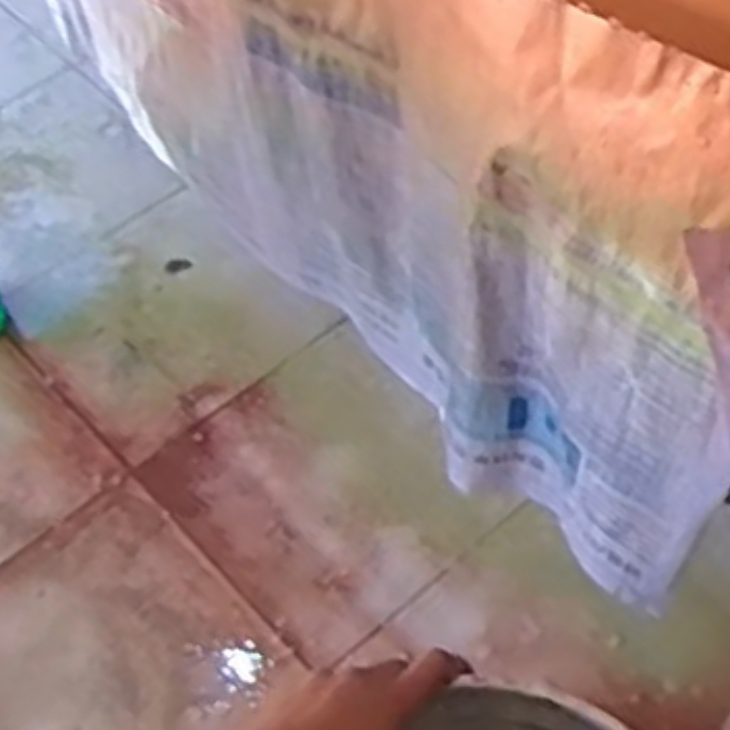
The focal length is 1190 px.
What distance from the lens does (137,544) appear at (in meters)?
1.186

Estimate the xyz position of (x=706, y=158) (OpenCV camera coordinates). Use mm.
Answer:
(136, -82, 466)

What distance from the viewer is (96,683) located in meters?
1.106

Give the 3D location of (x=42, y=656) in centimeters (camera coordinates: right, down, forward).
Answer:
(-29.8, 27.0, 113.4)

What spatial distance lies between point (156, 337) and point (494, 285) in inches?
31.86

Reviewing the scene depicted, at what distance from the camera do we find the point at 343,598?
112.1 cm

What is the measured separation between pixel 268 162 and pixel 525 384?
0.798 ft

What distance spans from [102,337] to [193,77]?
593 millimetres

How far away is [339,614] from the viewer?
1.111 metres

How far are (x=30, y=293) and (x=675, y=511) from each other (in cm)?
98.2

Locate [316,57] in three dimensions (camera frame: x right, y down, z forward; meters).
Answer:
(-0.027, -0.170, 0.659)

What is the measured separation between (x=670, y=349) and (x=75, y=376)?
91.8cm

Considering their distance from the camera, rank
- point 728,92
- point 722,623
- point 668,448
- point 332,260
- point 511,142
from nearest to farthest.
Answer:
point 728,92 < point 511,142 < point 668,448 < point 332,260 < point 722,623

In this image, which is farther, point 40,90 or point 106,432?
point 40,90

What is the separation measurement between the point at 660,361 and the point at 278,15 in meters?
0.287

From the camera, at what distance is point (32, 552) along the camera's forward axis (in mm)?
1208

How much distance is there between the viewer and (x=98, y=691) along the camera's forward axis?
3.613 feet

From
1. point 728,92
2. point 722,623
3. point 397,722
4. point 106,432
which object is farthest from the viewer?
point 106,432

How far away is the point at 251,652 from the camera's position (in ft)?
3.613

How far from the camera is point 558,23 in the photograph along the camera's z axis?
0.487 meters

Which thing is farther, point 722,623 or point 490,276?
point 722,623

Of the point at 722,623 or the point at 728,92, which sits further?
the point at 722,623

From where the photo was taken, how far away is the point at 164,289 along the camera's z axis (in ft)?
4.615
